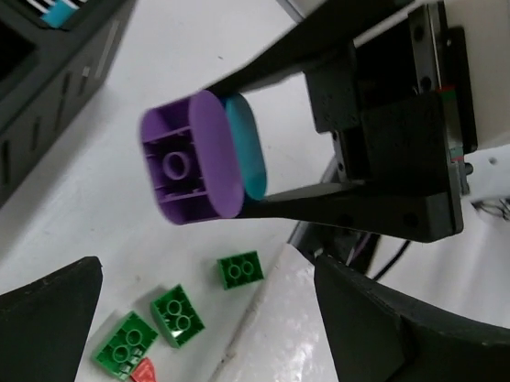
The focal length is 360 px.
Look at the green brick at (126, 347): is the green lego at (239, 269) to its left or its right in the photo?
right

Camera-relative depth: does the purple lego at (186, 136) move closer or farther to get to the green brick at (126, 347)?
farther

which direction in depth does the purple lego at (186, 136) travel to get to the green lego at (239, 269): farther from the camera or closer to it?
farther

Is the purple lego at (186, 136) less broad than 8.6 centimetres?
yes

